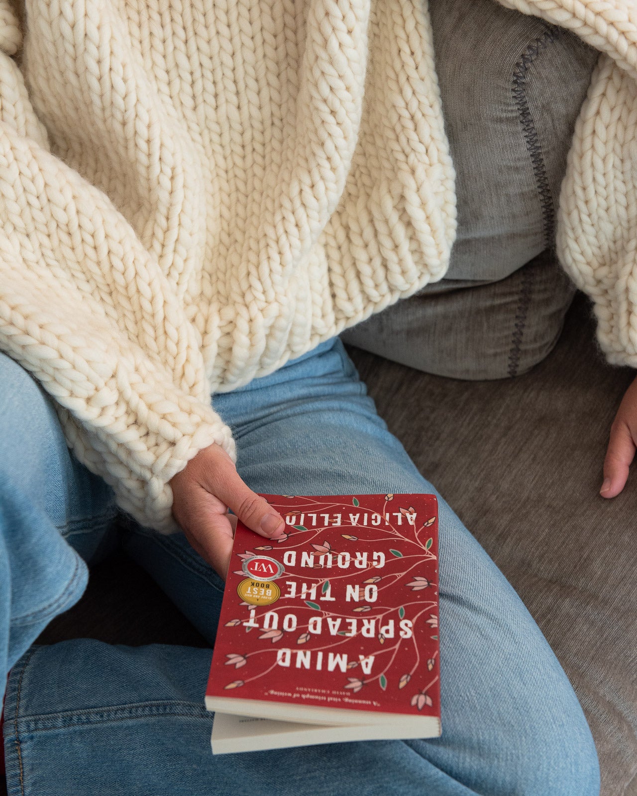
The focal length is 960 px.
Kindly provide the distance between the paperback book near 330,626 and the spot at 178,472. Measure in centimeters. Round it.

16cm

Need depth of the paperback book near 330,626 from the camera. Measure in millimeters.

599mm

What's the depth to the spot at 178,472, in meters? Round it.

0.68m

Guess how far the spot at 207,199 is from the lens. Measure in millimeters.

740mm

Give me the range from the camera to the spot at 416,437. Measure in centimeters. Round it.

87cm

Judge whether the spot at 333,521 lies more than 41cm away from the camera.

yes

